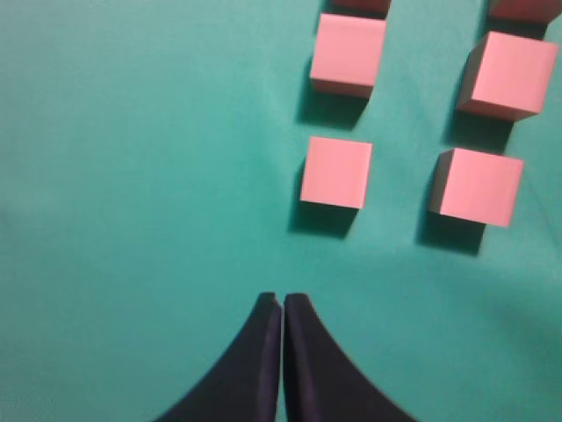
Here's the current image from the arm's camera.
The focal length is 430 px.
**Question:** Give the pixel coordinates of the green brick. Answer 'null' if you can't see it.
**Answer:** null

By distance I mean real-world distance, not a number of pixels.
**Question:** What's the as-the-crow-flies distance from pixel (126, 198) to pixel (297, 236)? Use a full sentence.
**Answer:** From pixel (126, 198) to pixel (297, 236) it is 9.9 cm.

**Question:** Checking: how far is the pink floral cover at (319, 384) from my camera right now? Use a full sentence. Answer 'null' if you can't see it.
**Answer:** null

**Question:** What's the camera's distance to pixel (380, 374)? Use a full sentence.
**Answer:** The depth at pixel (380, 374) is 22.9 cm.

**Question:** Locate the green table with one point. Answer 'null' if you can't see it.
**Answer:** (133, 176)

